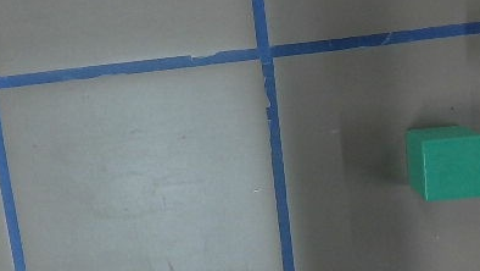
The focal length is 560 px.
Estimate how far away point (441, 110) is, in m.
0.483
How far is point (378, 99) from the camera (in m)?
0.482
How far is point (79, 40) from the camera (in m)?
0.478
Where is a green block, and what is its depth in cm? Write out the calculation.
Position in the image: (446, 156)
Opposite edges: (444, 128), (449, 199)
Span in pixels = √((449 - 444)² + (199 - 128)²) = 71 px
Physical span ≈ 5.8 cm
Distance from the camera = focal length · physical span / span in pixels = 560 · 5.8 / 71 = 45.7 cm
